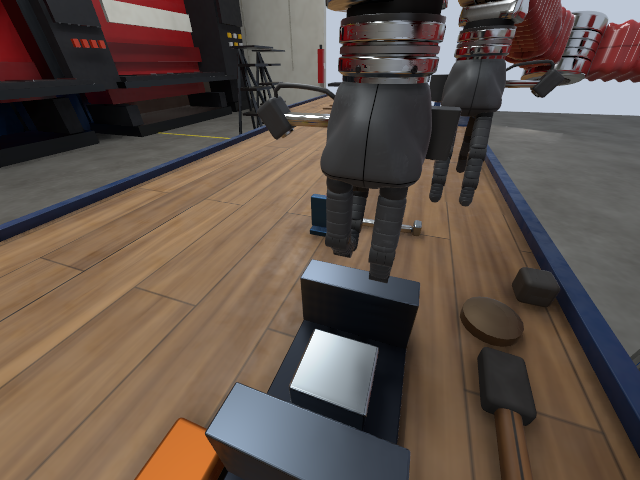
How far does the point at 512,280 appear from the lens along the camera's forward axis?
0.454m

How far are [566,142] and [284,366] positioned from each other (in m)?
6.207

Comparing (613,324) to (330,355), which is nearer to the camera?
(330,355)

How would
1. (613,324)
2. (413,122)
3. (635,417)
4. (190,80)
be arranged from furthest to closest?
(190,80) → (613,324) → (635,417) → (413,122)

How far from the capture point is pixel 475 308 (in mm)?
372

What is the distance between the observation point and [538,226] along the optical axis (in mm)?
554

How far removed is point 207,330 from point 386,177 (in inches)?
13.54

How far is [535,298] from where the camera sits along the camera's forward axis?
39.5cm

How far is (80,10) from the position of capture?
3904 millimetres

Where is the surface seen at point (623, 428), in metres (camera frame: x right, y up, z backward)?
(0.314, -0.195, -0.270)

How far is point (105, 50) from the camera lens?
171.55 inches

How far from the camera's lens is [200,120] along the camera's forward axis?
6.488 metres

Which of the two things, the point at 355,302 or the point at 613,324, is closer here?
the point at 355,302

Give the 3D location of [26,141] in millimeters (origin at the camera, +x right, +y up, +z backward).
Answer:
(-4588, 1540, -4076)

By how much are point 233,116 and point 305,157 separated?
23.595ft

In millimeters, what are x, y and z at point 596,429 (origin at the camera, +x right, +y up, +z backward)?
(286, -196, -270)

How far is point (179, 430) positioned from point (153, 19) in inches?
286.31

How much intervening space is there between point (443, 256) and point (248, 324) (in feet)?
1.255

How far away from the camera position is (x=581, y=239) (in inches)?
80.47

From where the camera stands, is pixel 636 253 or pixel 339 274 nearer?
pixel 339 274

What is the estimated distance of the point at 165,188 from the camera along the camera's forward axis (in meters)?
0.816

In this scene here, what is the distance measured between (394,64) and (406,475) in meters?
0.244

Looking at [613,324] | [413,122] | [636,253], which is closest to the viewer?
[413,122]
